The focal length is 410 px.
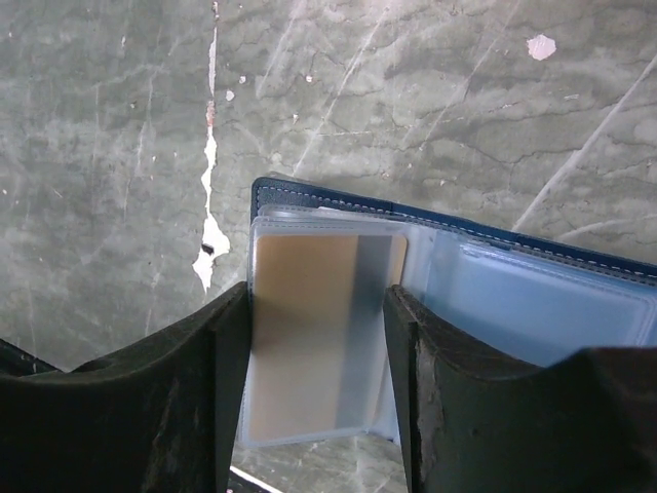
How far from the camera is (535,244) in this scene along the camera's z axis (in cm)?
13.2

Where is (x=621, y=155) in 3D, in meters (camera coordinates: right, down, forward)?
(0.083, -0.026, 0.117)

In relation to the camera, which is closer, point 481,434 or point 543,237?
point 481,434

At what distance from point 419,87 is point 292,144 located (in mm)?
52

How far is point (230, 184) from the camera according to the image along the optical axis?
17.3cm

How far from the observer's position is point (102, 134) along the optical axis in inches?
7.64

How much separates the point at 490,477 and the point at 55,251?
258 millimetres

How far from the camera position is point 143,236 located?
20.3 centimetres

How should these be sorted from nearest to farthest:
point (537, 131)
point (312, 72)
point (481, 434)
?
point (481, 434), point (537, 131), point (312, 72)

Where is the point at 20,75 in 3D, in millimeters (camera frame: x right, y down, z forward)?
(-163, -86, 205)

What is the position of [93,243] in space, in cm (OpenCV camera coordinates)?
(-13.3, 0.0, 22.0)

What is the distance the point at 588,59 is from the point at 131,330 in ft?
0.794

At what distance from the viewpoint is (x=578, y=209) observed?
12.5 centimetres

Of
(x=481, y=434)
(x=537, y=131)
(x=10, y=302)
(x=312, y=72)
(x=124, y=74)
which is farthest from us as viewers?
(x=10, y=302)

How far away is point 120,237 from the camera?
21.0 cm

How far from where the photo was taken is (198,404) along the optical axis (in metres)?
0.096

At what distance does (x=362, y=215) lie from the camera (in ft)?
0.489

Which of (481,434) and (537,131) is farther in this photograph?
(537,131)

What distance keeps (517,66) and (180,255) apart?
0.162 meters

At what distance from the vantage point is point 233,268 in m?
0.185

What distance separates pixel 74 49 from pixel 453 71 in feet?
0.570

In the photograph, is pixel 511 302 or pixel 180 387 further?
pixel 511 302

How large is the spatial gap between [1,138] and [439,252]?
0.814ft
